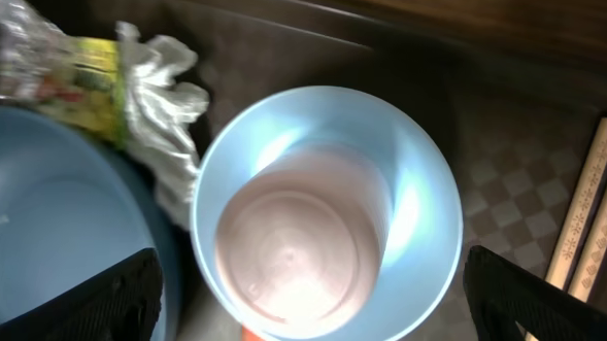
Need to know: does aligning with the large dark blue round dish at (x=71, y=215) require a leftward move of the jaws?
yes
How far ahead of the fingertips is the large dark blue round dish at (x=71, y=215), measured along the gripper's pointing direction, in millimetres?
113
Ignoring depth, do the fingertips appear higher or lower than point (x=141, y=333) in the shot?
higher
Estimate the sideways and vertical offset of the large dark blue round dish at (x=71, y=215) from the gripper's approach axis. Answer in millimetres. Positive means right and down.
(-158, 59)
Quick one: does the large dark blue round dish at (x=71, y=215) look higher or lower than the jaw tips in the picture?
higher
